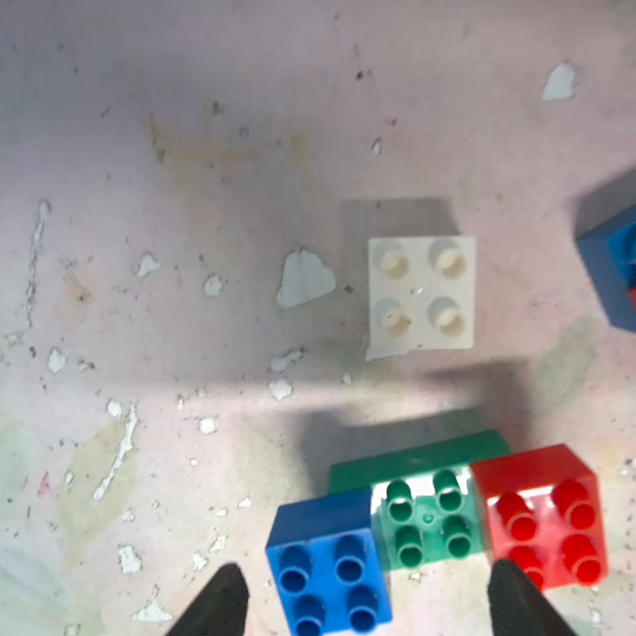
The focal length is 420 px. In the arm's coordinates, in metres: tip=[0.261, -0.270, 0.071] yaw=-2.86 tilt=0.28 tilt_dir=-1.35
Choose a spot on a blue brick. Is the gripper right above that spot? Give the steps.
Blue brick: at (324, 558)
Going straight down, the gripper lands at: (364, 446)
Gap right in the picture: about -0.012 m
Gap up in the picture: about -0.015 m
Picture right, in the arm's axes = (cos(yaw), sin(yaw)) = (cos(-2.86), sin(-2.86)) = (-0.961, -0.278)
Picture up, in the arm's axes = (-sin(yaw), cos(yaw)) = (0.278, -0.961)
Move = gap right * picture right + gap up * picture up = -0.012 * (-0.961, -0.278) + (-0.015) * (0.278, -0.961) = (0.007, 0.018) m
Goal = tip + move = (0.261, -0.270) + (0.007, 0.018) = (0.268, -0.252) m
Distance to move = sqrt(0.007^2 + 0.018^2) = 0.019 m
Lined up (within 0.02 m)? 0.019 < 0.02, so yes
